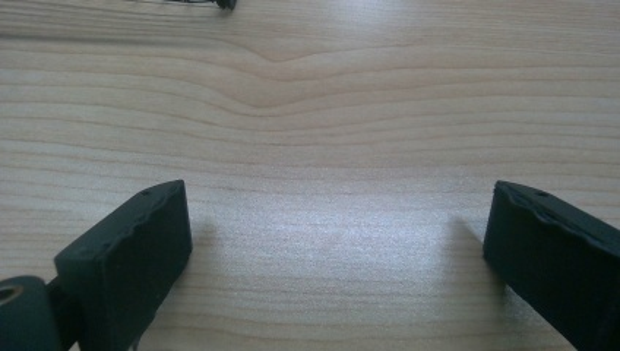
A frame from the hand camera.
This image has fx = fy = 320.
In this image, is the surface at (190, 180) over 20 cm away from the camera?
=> nope
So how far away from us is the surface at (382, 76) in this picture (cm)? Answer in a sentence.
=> It's about 13.2 cm away.
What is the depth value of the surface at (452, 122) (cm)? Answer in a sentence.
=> I'd say 12.2 cm.
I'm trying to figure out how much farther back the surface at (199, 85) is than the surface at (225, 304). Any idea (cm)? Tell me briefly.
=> Just about 3.7 cm.
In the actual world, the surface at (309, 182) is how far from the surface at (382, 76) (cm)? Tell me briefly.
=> Somewhere around 5.7 cm.
